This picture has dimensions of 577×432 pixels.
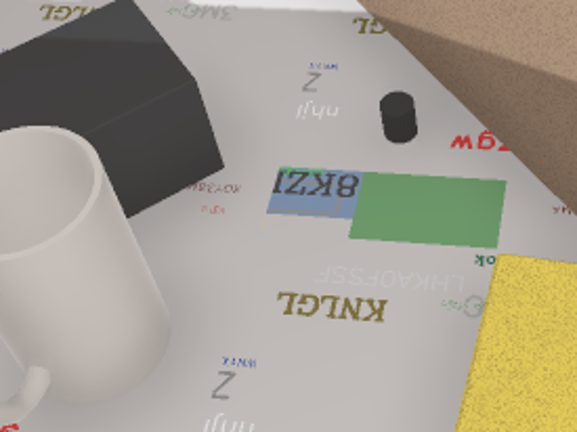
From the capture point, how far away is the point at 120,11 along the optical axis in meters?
0.600

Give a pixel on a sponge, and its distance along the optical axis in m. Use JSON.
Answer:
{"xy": [548, 376], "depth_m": 0.471}

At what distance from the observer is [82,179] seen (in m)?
0.512

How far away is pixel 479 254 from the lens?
1.802ft

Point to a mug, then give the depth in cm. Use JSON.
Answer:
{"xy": [53, 290], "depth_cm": 47.2}

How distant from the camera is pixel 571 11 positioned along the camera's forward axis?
1.513 feet
